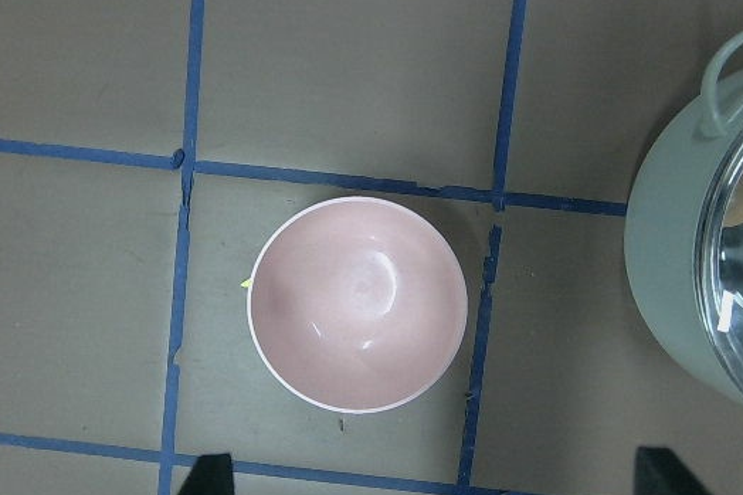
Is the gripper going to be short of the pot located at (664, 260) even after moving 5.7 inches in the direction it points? Yes.
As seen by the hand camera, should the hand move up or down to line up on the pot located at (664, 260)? Up.
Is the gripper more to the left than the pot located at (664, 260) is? Yes.
